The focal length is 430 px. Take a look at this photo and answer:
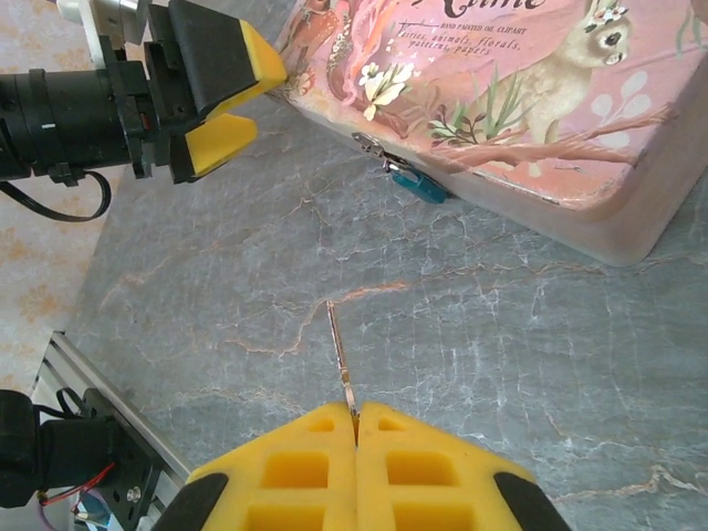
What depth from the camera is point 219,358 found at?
37.9 cm

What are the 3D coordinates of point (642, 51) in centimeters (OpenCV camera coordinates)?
(9.2, -6.8, 13.8)

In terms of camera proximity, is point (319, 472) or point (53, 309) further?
point (53, 309)

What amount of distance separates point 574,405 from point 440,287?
0.310 feet

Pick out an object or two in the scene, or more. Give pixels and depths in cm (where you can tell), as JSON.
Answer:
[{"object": "thin metal key", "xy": [341, 356]}, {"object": "padlock", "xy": [419, 185], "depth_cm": 23.9}]

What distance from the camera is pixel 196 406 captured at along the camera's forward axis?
1.259ft

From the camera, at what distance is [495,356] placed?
22.8cm

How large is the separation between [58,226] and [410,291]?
2.053 ft

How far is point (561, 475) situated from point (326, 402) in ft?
0.49

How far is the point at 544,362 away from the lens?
212 mm

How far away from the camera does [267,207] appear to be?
1.293 feet

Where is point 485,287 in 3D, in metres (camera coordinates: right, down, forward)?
(0.071, 0.014, 0.242)

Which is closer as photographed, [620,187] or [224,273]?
[620,187]

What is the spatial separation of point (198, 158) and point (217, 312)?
5.67 inches

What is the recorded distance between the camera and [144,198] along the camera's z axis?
1.906 feet

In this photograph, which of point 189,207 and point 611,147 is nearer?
point 611,147

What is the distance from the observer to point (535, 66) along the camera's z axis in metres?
0.16

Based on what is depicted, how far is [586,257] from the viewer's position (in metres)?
0.21
